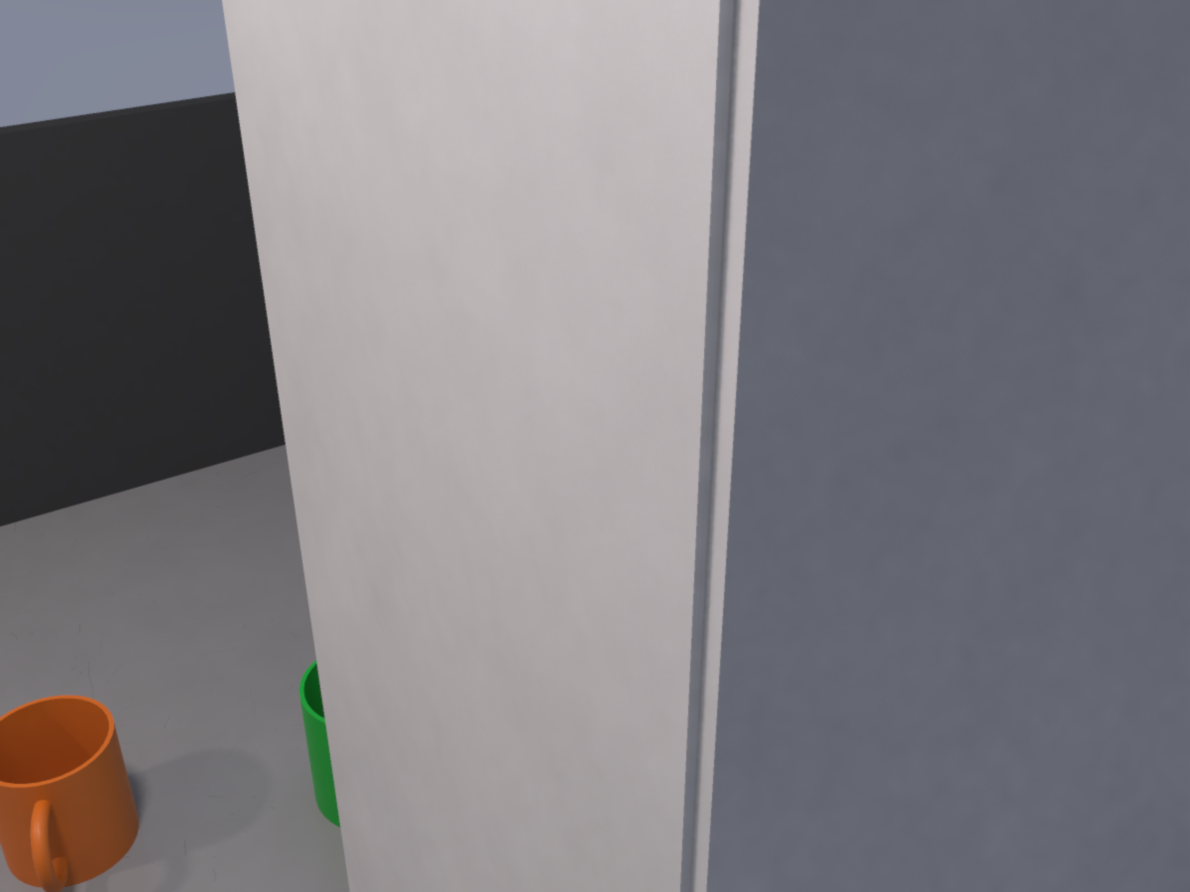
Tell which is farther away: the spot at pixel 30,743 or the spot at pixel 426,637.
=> spot at pixel 30,743
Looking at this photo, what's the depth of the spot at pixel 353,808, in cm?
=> 72.4
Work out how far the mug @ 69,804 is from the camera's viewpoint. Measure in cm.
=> 78.6
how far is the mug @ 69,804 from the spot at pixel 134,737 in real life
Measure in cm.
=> 14.6
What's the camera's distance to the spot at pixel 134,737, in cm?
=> 93.1
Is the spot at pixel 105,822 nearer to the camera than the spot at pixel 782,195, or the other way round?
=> spot at pixel 782,195
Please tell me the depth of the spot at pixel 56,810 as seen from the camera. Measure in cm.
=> 78.3
